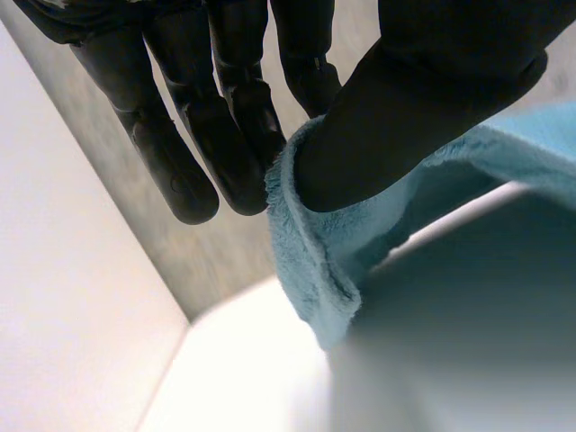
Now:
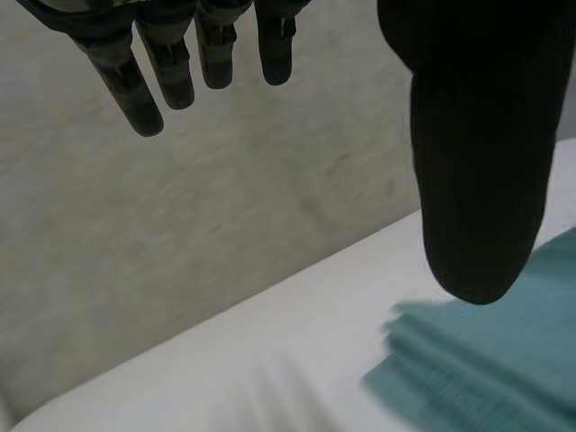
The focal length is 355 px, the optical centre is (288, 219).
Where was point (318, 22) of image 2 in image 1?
out of view
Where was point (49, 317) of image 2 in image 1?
[209, 233]
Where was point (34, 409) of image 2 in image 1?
[205, 311]
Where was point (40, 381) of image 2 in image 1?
[207, 288]
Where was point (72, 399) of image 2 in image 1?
[235, 304]
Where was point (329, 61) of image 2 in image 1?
out of view
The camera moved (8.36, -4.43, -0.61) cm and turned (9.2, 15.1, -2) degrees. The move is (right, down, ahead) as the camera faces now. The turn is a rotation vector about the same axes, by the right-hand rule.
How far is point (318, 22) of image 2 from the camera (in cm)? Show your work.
Match in image 1: out of view, so can't triangulate
Depth by eye ~ 68.0 cm
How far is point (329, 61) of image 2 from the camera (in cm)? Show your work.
Match in image 1: out of view, so can't triangulate
Depth by eye ~ 68.9 cm
